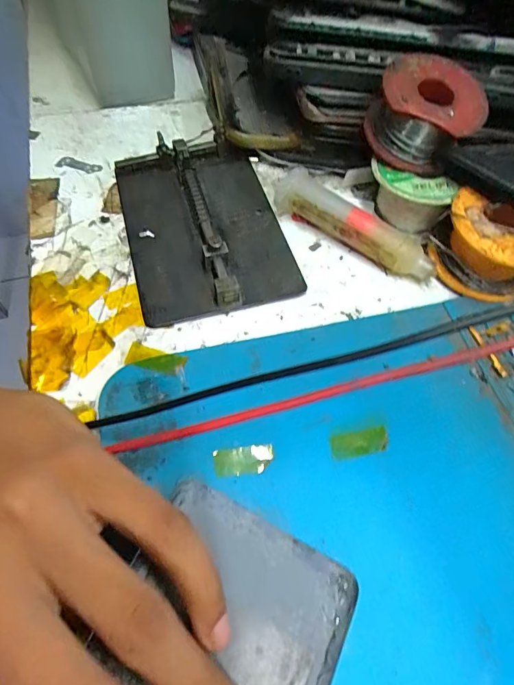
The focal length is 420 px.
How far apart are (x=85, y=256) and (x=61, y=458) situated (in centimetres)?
12.4

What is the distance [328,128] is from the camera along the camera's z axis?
22.6 cm

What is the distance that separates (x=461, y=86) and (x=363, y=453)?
0.184m

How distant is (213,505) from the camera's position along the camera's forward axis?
0.472ft

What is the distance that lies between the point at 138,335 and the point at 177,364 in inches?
0.97

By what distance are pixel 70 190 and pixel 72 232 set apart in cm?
3.5

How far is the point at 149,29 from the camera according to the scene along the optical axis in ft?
0.854

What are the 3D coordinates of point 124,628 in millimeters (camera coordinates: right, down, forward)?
(-32, 70, 102)

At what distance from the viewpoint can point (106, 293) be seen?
0.199 m

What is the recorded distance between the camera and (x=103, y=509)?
119mm

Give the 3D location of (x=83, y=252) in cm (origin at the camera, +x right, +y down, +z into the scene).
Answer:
(-8.9, -4.6, 21.4)

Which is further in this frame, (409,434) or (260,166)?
(260,166)

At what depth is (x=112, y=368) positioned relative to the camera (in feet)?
0.592

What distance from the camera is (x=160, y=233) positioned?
220 mm

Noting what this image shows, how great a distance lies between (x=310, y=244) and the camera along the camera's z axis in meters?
0.225

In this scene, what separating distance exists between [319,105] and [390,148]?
44 mm

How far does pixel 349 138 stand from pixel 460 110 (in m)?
0.058

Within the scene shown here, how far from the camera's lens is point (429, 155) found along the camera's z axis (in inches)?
8.33

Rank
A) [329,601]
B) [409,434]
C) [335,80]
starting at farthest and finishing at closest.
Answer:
[335,80] > [409,434] > [329,601]

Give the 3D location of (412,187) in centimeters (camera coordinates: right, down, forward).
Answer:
(7.8, -7.8, 20.9)

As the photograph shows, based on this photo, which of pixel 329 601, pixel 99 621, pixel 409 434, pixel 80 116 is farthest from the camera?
pixel 80 116

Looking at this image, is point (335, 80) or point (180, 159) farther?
point (180, 159)
